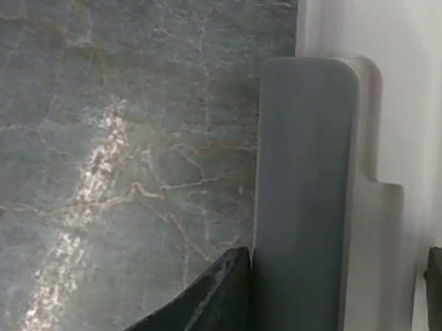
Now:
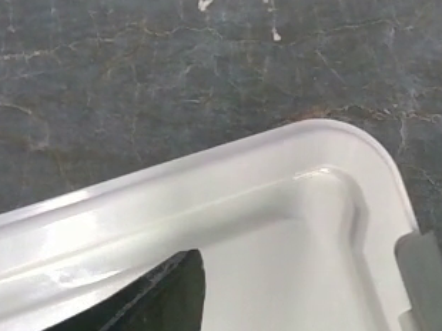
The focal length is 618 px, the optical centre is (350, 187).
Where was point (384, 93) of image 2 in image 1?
out of view
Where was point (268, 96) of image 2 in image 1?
hidden
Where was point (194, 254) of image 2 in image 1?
on the gripper
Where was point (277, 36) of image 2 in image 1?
out of view
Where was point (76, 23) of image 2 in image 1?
out of view
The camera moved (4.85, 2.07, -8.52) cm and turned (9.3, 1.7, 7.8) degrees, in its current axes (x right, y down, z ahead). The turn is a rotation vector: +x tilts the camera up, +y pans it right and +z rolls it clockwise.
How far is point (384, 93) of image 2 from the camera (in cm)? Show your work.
In image 1: out of view, so can't triangulate
Depth ≈ 40.6 cm
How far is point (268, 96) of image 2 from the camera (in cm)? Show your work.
In image 1: hidden, so can't triangulate
Depth ≈ 38.4 cm
